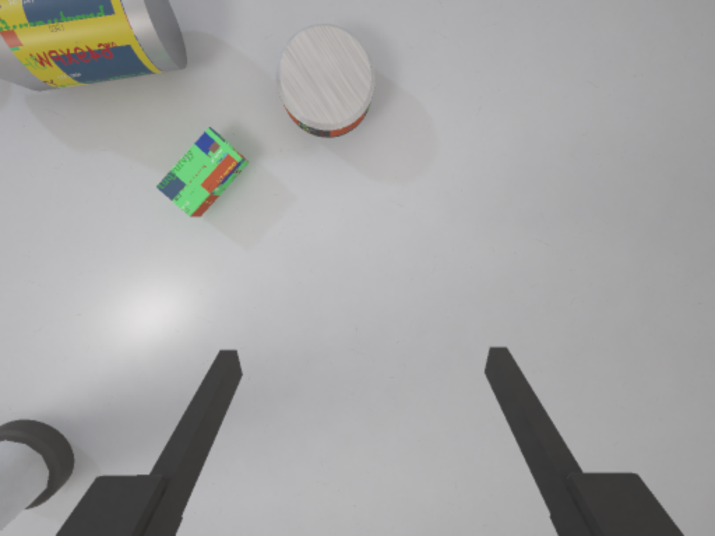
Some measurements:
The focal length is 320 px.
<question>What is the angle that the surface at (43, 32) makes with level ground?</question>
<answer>24°</answer>
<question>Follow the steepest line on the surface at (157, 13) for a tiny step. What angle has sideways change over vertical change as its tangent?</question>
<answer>0°</answer>
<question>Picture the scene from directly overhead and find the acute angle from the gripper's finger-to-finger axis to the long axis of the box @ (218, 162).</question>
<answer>45°</answer>
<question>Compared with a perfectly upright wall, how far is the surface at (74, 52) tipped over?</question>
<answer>42°</answer>
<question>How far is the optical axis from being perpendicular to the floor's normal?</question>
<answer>81°</answer>
